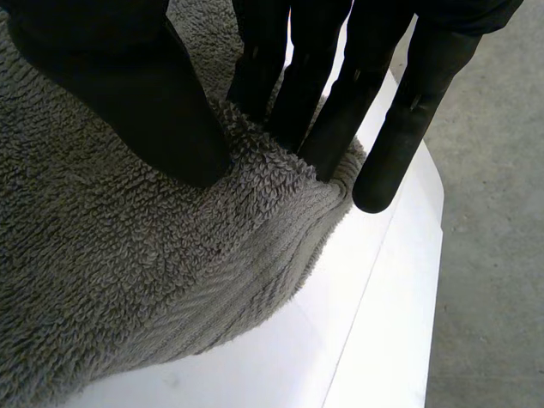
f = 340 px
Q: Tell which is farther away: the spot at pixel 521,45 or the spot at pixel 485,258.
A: The spot at pixel 485,258 is more distant.
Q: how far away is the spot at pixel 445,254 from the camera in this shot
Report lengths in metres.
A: Maybe 0.748 m.
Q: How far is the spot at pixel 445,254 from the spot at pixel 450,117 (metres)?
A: Just about 0.307 m.
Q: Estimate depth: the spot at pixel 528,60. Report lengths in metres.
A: 0.528 m or so.
